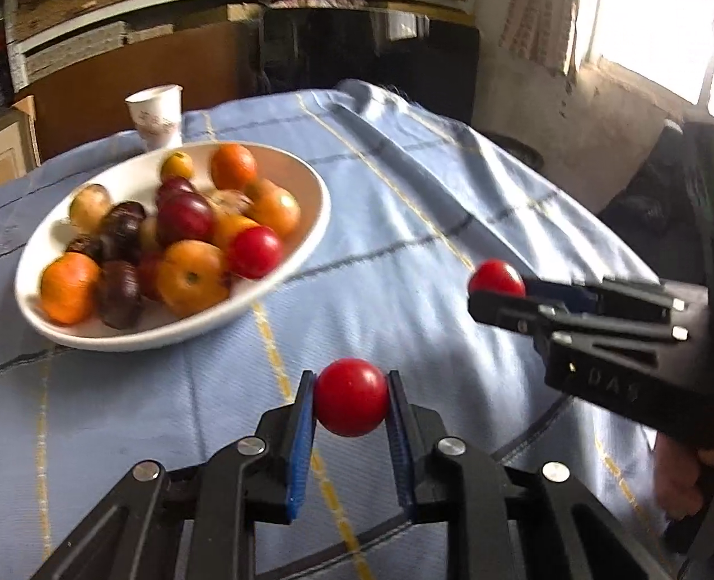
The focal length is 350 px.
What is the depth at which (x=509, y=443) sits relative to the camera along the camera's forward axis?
0.157m

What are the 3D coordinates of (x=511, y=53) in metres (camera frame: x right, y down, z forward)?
(0.690, -1.057, 1.157)

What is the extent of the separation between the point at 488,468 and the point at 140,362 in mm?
189

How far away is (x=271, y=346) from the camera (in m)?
0.192

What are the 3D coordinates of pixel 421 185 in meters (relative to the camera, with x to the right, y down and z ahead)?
(0.065, -0.104, 0.328)

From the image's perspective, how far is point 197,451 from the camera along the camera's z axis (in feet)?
0.466

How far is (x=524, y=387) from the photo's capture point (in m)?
0.182

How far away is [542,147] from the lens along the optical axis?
1.269m

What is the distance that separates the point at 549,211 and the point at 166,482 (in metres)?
0.377

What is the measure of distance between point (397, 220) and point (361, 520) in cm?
23.0

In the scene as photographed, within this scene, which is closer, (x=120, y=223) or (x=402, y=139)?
(x=120, y=223)

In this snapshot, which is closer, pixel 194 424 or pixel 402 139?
pixel 194 424

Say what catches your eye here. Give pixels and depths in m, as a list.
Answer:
- paper cup [156,116]: 0.337 m
- white oval bowl [293,164]: 0.286 m
- small red fruit [352,396]: 0.105 m

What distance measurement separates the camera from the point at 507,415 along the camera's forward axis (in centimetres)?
16.9

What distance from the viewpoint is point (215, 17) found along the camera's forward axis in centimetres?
87.6

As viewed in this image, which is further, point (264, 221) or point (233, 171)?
point (233, 171)

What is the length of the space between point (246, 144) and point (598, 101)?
4.518 feet

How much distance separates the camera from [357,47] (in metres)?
1.047
